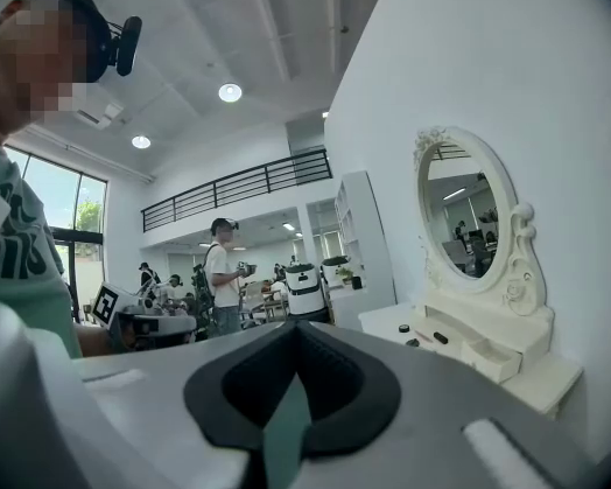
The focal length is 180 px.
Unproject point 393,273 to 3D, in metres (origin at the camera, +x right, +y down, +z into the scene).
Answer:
(0.811, 0.274, 1.541)

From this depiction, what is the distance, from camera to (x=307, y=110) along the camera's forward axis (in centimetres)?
405.6

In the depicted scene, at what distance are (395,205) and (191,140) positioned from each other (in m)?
6.068

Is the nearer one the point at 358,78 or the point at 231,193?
the point at 358,78

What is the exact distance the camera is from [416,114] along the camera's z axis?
62.8 centimetres

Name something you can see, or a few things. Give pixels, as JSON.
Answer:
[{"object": "drawer", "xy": [492, 357]}]

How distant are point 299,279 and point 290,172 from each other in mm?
2580

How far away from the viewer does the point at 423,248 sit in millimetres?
880

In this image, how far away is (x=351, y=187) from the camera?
1.649 meters

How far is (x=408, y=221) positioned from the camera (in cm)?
103.1

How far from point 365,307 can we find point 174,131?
6.867m

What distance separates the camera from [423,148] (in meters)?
0.644

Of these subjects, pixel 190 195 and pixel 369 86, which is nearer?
pixel 369 86

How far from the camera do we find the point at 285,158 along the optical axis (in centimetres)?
415.9

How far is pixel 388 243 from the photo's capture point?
1517 millimetres

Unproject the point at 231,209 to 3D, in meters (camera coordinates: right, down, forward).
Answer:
(-1.831, -0.857, 4.107)

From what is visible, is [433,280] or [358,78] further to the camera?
[358,78]

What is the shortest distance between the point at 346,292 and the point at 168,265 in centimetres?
635.0
